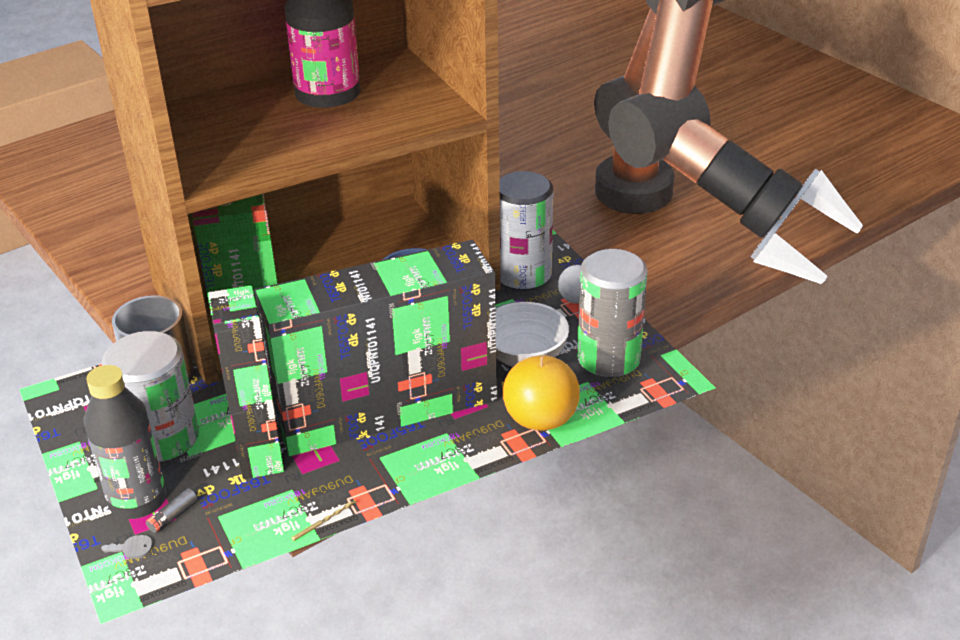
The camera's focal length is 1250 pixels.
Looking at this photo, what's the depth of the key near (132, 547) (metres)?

1.123

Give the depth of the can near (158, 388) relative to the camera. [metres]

1.157

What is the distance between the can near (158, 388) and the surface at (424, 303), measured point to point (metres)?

0.258

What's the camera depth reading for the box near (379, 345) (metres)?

1.176

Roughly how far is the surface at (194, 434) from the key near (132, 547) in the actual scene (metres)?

0.141

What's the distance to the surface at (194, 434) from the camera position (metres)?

1.224

